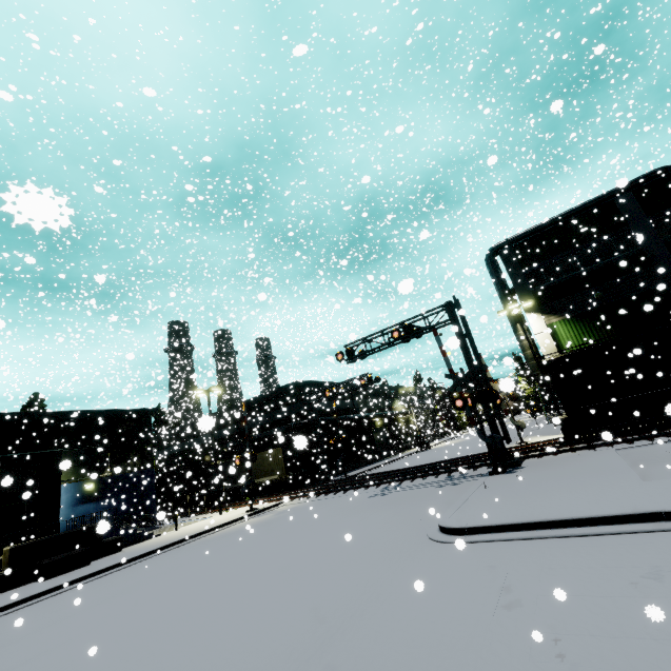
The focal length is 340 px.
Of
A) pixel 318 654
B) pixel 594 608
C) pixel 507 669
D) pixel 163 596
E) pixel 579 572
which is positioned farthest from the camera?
pixel 163 596

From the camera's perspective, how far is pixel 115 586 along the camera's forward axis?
42.0ft

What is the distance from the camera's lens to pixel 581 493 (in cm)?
950

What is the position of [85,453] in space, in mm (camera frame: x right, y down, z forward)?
(-21431, 10202, 28982)

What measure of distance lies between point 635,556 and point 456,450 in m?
33.0

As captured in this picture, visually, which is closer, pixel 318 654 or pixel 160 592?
pixel 318 654

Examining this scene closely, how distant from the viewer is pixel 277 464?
32.1 m

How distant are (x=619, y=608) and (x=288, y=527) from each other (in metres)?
14.2

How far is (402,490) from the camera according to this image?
1901 centimetres

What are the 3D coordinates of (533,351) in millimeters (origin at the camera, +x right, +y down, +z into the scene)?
(14616, 1218, 24805)

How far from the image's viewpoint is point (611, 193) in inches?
984

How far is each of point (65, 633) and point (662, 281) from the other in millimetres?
33627

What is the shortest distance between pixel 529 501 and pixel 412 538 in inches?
142

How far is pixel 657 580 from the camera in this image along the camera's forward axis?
512 centimetres

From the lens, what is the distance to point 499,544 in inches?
315

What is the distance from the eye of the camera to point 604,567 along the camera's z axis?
19.3 feet

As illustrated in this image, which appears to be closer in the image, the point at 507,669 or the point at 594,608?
the point at 507,669

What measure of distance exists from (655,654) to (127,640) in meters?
9.66

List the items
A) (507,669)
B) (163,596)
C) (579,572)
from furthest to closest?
1. (163,596)
2. (579,572)
3. (507,669)

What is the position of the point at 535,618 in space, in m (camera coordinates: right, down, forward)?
(2.93, 4.15, 4.90)

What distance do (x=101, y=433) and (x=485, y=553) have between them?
33588 millimetres

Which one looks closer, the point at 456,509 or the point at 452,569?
the point at 452,569

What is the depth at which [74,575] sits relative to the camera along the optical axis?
1541 centimetres
